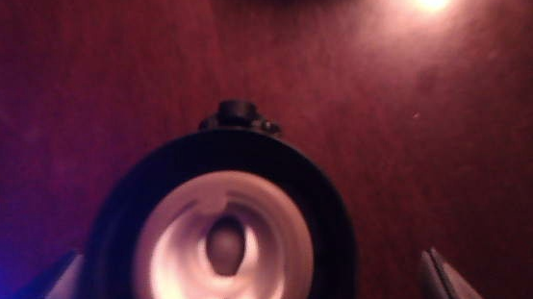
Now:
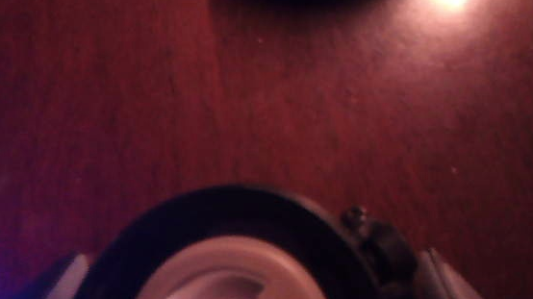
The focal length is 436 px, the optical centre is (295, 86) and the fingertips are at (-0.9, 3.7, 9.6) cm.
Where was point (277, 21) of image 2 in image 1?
out of view
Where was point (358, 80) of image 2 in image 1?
[336, 46]
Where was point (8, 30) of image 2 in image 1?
[35, 11]
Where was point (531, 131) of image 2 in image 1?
[480, 83]
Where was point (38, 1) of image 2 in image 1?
out of view
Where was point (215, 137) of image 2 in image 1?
[216, 94]
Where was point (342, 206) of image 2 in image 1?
[323, 145]
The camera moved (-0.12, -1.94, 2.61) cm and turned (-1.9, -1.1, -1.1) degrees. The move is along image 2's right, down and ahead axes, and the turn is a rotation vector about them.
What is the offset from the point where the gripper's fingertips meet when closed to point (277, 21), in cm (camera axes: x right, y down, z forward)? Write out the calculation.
In image 1: out of view, so can't triangulate
Estimated depth ≈ 15.6 cm
Right of the camera = (x - centre x) * depth / focal length = (277 - 295) * 15.6 / 436 = -0.6 cm
Down from the camera = (y - centre y) * depth / focal length = (21 - 86) * 15.6 / 436 = -2.3 cm
Offset = (right, down, depth) - fingertips = (-0.6, -2.3, 15.6) - (-0.9, 3.7, 9.6) = (0.3, -6.0, 6.0) cm
Would the fingertips close on that exact spot? no
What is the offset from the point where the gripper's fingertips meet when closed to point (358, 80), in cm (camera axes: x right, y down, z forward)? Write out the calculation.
In image 1: (336, 46)
Lens distortion: small
Corrected for the turn = (336, 46) rotated by (1.9, 1.1, 1.1) degrees = (346, 32)
Shift in y = 32 - 80 = -48 px
Pixels from centre = 32 - 86 = -54 px
Depth = (focal length * move down - pixels from centre * move ahead) / shift = (436 * (-1.94) - (-54) * 2.61) / (-48) = (-845.84 - (-140.94)) / (-48) = -704.9 / (-48) = 14.7 cm
Right of the camera = (x - centre x) * depth / focal length = (358 - 295) * 14.7 / 436 = 2.1 cm
Down from the camera = (y - centre y) * depth / focal length = (80 - 86) * 14.7 / 436 = -0.2 cm
Offset = (right, down, depth) - fingertips = (2.1, -0.2, 14.7) - (-0.9, 3.7, 9.6) = (3.0, -3.9, 5.1) cm
Would the fingertips close on that exact spot? no
